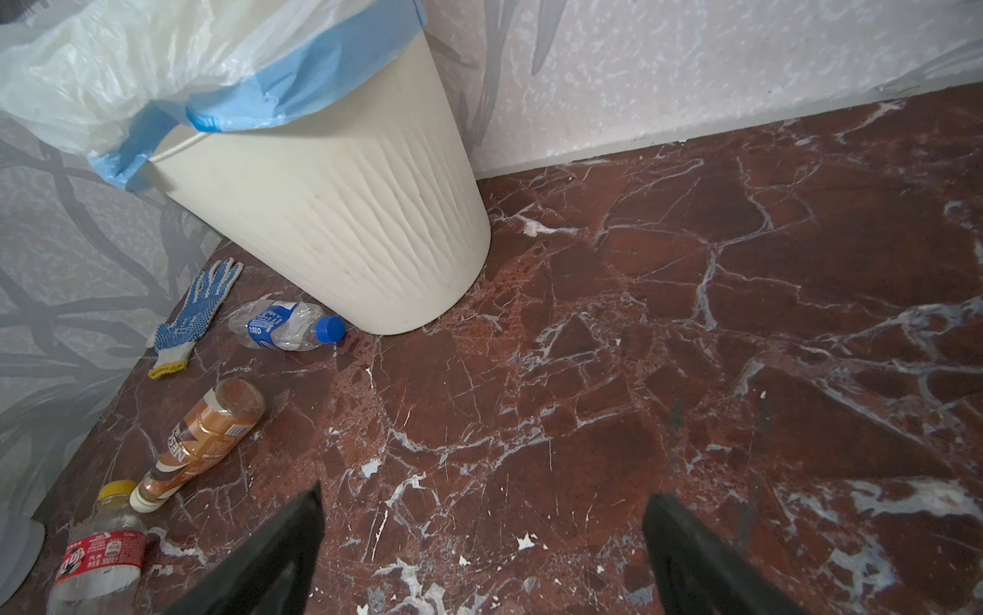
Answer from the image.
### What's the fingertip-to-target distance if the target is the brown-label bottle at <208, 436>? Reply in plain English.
Estimated at 37.7 cm.

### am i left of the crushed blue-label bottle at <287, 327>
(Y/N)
N

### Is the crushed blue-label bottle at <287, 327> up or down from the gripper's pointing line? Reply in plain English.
Go down.

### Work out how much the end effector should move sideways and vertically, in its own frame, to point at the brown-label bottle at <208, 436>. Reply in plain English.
Move the gripper 26.9 cm to the left and 17.5 cm down.

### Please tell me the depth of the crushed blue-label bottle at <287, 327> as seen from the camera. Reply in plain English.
I'd estimate 42.5 cm.

